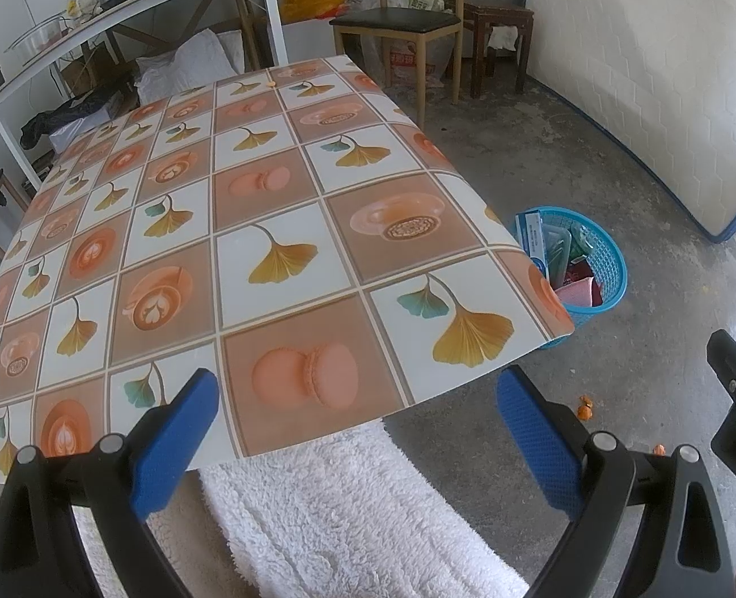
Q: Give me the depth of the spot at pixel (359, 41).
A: Roughly 137.2 centimetres.
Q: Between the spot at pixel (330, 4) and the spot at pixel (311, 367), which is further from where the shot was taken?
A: The spot at pixel (330, 4).
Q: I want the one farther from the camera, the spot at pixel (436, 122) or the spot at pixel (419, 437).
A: The spot at pixel (436, 122).
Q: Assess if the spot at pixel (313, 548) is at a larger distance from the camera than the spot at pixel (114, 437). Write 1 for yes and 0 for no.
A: 1
